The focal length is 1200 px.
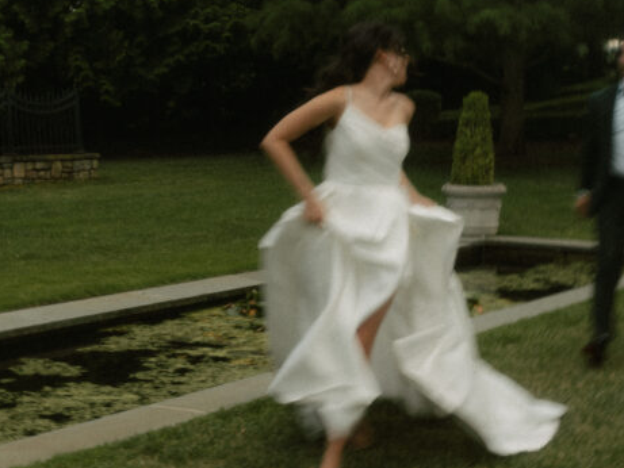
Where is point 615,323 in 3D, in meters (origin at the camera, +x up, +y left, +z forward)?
(-0.56, -1.89, 7.70)

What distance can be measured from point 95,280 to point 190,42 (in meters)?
20.2

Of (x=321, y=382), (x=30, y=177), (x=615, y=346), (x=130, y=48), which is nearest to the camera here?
(x=321, y=382)

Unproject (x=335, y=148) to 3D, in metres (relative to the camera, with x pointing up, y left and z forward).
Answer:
(0.35, -0.09, 4.92)

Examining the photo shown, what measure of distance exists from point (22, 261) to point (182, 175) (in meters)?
12.5

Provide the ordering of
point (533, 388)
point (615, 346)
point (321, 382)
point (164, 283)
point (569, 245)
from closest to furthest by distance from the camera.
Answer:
point (321, 382) → point (533, 388) → point (615, 346) → point (164, 283) → point (569, 245)

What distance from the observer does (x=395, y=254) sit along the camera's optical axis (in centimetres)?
482

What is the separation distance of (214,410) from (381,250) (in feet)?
5.36

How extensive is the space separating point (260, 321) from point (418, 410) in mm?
4055

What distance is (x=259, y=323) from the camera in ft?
30.0

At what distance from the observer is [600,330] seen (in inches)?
273

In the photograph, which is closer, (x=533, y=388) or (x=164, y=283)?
(x=533, y=388)

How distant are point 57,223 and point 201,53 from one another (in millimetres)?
15554

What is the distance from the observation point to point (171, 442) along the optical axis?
5312 mm

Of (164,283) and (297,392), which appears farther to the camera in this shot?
(164,283)

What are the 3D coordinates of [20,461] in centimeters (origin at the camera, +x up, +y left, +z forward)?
(-99, 126, 512)

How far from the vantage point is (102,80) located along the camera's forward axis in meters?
29.6

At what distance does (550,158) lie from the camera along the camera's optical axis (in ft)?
88.3

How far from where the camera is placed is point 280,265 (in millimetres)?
5037

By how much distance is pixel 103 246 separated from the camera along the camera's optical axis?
12872 millimetres

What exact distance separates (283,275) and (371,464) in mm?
871

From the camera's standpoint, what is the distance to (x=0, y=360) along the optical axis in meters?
7.74

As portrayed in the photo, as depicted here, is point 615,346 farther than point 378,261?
Yes
